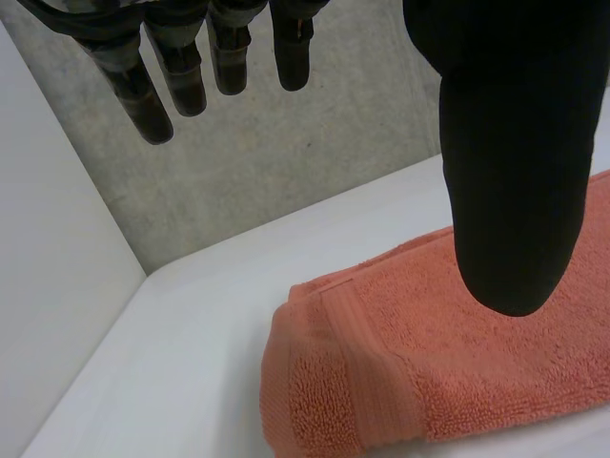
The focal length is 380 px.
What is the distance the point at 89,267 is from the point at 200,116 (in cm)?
28.8

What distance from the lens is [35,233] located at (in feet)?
1.42

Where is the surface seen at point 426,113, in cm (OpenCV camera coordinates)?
(21.1, -20.9, 65.3)

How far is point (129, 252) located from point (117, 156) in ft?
0.53

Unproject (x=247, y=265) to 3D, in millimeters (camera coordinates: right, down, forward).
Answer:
(-80, 46, 511)

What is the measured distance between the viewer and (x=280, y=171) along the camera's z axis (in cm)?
65.5

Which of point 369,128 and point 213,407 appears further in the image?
point 369,128

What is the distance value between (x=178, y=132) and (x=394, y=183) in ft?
1.21

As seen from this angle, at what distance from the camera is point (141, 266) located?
0.68 metres

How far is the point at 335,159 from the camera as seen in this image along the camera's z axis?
0.66m

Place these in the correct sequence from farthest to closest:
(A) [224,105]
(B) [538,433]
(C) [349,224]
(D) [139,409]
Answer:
(A) [224,105]
(C) [349,224]
(D) [139,409]
(B) [538,433]

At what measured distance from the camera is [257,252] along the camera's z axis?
545 mm

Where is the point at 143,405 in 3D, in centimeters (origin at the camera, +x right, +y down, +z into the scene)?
(-13.2, 14.1, 30.1)

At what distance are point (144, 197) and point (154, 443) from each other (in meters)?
0.47

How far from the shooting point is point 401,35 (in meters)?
0.61

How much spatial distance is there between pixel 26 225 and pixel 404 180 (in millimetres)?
526

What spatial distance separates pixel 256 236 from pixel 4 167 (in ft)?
1.12

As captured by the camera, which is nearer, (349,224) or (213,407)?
(213,407)

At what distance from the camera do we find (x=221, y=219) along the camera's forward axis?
668 millimetres

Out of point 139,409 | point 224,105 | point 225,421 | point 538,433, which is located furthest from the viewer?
point 224,105

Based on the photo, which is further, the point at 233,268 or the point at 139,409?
the point at 233,268

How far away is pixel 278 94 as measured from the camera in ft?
2.02

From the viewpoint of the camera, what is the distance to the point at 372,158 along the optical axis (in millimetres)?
666
